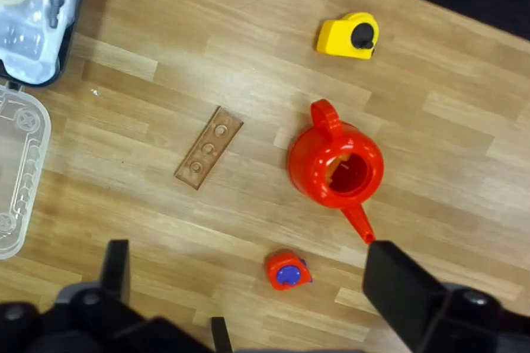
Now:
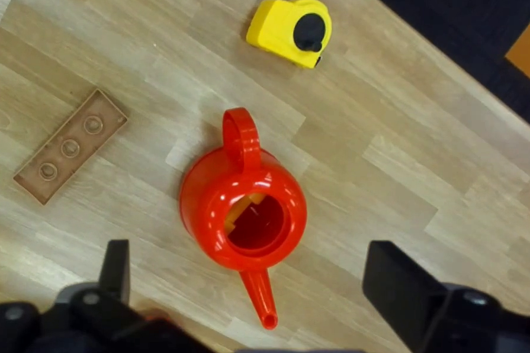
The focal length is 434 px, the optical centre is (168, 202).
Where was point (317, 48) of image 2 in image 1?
[370, 45]
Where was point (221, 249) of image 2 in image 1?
[326, 196]
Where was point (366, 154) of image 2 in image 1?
[425, 108]
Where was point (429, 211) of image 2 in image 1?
[487, 139]
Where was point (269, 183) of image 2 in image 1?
[351, 145]
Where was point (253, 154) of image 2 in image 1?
[337, 129]
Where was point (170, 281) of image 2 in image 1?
[290, 228]
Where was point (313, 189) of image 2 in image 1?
[387, 142]
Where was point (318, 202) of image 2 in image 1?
[393, 150]
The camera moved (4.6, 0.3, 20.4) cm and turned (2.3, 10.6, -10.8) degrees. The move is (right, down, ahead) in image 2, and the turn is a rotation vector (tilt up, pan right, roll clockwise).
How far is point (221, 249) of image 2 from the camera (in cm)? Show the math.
In image 1: (326, 196)
Lens distortion: small
Corrected for the turn = (326, 196) rotated by (-2.3, -10.6, 10.8) degrees = (237, 234)
Disparity in x = 237 − 221 = 16 px
Pixels from centre = 237 − 168 = 69 px
Depth = (focal length × move right − pixels from centre × move ahead) ÷ disparity = (434 × 4.6 − 69 × 20.4) ÷ 16 = (1996.4 − 1407.6) ÷ 16 = 588.8 ÷ 16 = 36.8 cm
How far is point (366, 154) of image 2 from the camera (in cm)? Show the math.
In image 1: (425, 108)
Lens distortion: small
Corrected for the turn = (425, 108) rotated by (-2.3, -10.6, 10.8) degrees = (335, 171)
Disparity in x = 335 − 366 = -31 px
Pixels from centre = 335 − 168 = 167 px
Depth = (focal length × move right − pixels from centre × move ahead) ÷ disparity = (434 × 4.6 − 167 × 20.4) ÷ (-31) = (1996.4 − 3406.8) ÷ (-31) = -1410.4 ÷ (-31) = 45.5 cm
